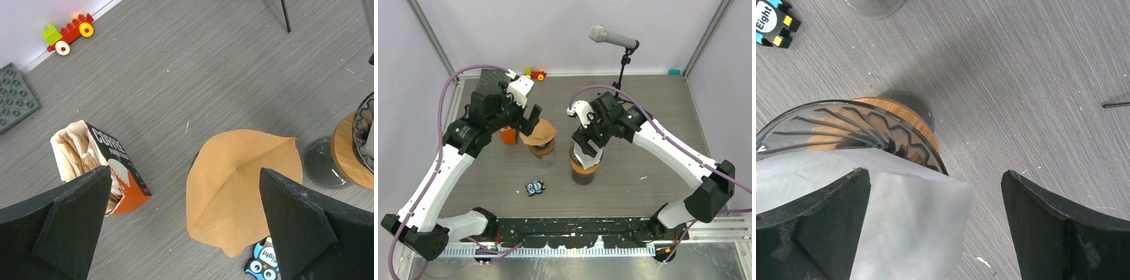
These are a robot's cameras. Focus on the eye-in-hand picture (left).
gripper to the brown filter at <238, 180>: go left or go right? right
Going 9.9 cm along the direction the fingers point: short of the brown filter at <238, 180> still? no
